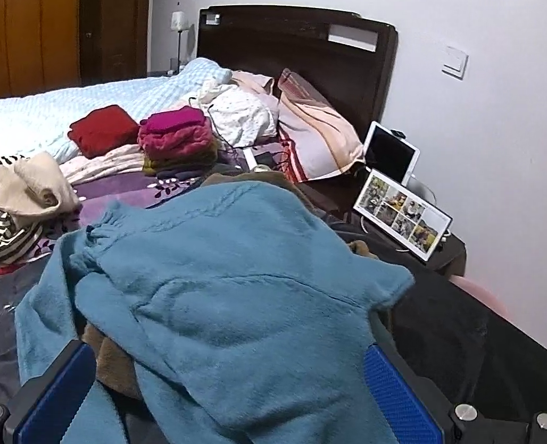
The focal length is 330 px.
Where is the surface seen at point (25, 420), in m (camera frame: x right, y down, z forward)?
(-0.059, 0.048, 0.051)

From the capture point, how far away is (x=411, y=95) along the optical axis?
104.0 centimetres

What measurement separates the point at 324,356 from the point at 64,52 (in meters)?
3.622

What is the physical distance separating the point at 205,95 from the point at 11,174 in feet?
3.176

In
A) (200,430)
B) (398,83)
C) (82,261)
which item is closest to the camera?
(200,430)

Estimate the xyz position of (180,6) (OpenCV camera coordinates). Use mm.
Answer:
(-783, -2039, 2469)

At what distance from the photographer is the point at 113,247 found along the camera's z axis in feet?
0.959

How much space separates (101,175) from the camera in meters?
0.983

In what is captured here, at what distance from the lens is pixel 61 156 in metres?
0.981

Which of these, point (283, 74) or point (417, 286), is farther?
point (283, 74)

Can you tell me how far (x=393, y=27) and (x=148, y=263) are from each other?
117.4 centimetres

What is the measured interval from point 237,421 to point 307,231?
18.8 cm

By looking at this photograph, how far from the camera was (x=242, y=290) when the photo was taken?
0.243 metres

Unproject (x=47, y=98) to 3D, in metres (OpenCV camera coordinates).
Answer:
(-1.312, -0.776, 1.502)

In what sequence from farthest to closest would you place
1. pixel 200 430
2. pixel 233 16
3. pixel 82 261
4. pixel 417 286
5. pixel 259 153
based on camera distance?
pixel 233 16, pixel 259 153, pixel 417 286, pixel 82 261, pixel 200 430

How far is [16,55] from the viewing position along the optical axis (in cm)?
213.9

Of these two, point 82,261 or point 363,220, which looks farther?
point 363,220

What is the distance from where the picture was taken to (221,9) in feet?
6.151

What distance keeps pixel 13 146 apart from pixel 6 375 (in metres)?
1.195

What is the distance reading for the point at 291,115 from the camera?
53.52 inches

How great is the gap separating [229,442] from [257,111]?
134.0 cm

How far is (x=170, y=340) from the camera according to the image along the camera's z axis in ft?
0.758

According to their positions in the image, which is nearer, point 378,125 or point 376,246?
point 376,246
